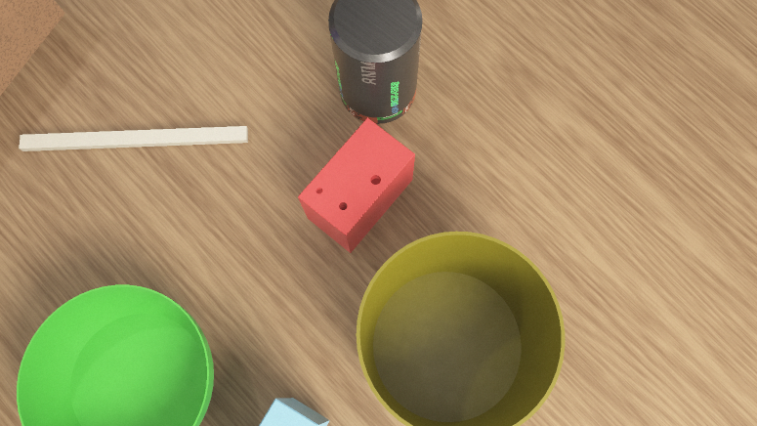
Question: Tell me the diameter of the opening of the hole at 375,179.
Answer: 8 millimetres

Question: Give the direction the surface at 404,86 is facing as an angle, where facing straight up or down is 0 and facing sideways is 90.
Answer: 90°

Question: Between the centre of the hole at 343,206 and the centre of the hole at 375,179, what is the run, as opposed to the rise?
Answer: 31 millimetres

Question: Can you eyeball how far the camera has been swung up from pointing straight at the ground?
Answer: 14°

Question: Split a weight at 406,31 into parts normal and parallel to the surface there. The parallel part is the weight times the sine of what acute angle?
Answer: 1°

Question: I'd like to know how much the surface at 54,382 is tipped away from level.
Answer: 67°

